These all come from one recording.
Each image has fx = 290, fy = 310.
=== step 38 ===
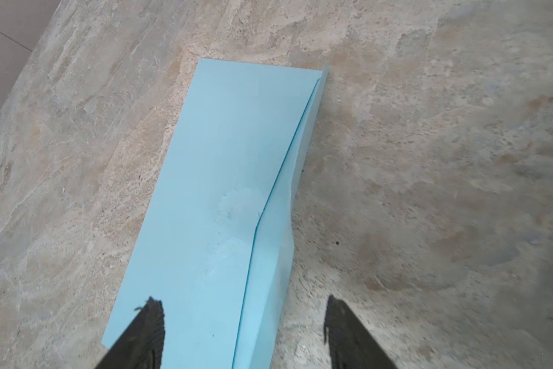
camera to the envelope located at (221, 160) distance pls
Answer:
Looks like 0.214 meters.
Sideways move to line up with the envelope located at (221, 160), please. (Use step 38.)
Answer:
It comes to 0.015 meters to the left.
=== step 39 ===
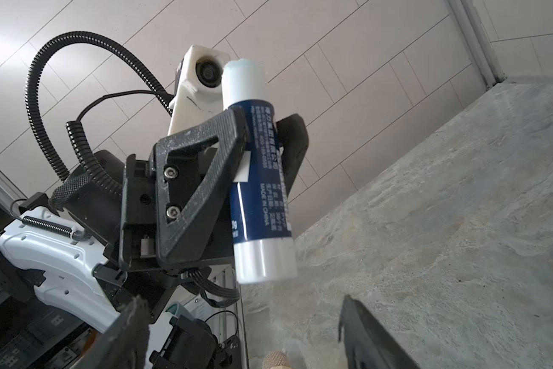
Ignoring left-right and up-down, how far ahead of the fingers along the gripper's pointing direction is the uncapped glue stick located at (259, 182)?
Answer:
0.040 meters more.
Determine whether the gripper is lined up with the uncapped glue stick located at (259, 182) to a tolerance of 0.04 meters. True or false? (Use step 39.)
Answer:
True.
